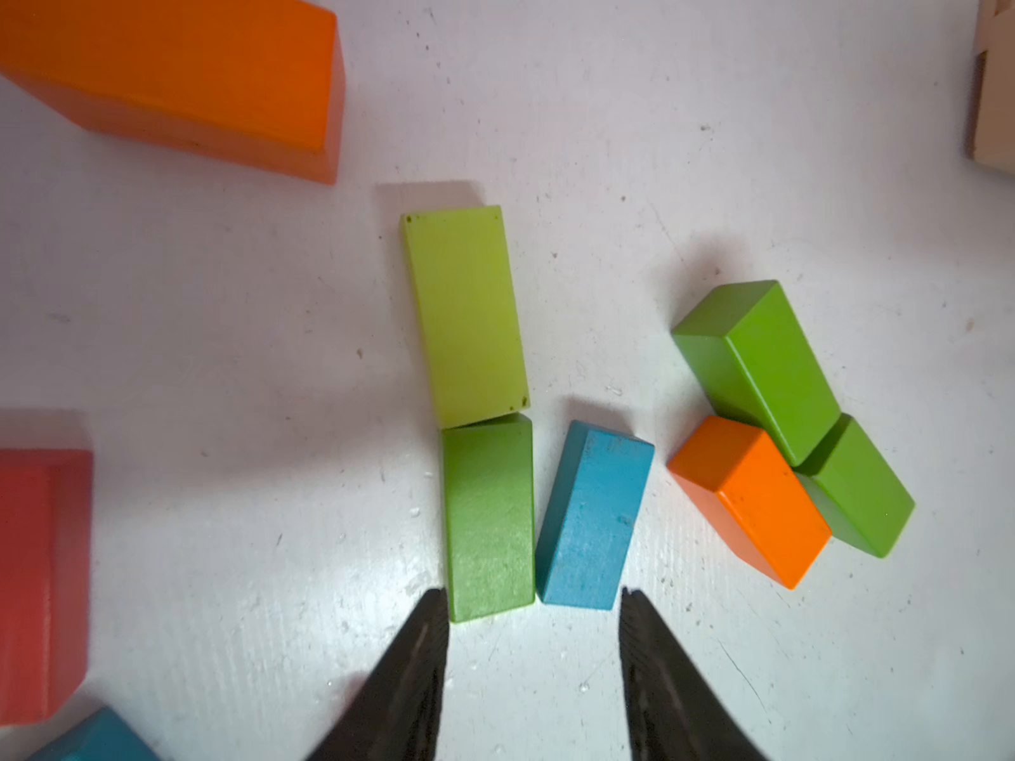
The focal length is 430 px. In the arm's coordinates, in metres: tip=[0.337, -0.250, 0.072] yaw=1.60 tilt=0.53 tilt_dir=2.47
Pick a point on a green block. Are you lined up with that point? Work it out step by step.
Green block: pixel (490, 517)
Spot straight below the gripper: (480, 529)
Gap right in the picture ≈ 0.003 m
Gap up in the picture ≈ 0.004 m
Picture right, in the arm's axes = (cos(yaw), sin(yaw)) = (cos(1.60), sin(1.60)) = (-0.029, 1.000)
Picture up, in the arm's axes = (-sin(yaw), cos(yaw)) = (-1.000, -0.029)
Move = gap right × picture right + gap up × picture up = 0.003 × (-0.029, 1.000) + 0.004 × (-1.000, -0.029) = (-0.004, 0.003) m
Target = tip + move = (0.337, -0.250) + (-0.004, 0.003) = (0.333, -0.247) m
Distance to move = √((-0.004)² + 0.003²) = 0.005 m
Lined up (within 0.02 m)? 0.005 < 0.02, so yes
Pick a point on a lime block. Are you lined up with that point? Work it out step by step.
Lime block: pixel (465, 316)
Spot straight below the gripper: (480, 529)
Gap right in the picture ≈ -0.005 m
Gap up in the picture ≈ 0.064 m
Picture right, in the arm's axes = (cos(yaw), sin(yaw)) = (cos(1.60), sin(1.60)) = (-0.029, 1.000)
Picture up, in the arm's axes = (-sin(yaw), cos(yaw)) = (-1.000, -0.029)
Move = gap right × picture right + gap up × picture up = -0.005 × (-0.029, 1.000) + 0.064 × (-1.000, -0.029) = (-0.064, -0.007) m
Target = tip + move = (0.337, -0.250) + (-0.064, -0.007) = (0.273, -0.257) m
Distance to move = √((-0.064)² + (-0.007)²) = 0.064 m
Lined up (within 0.02 m)? 0.064 ≥ 0.02, so no
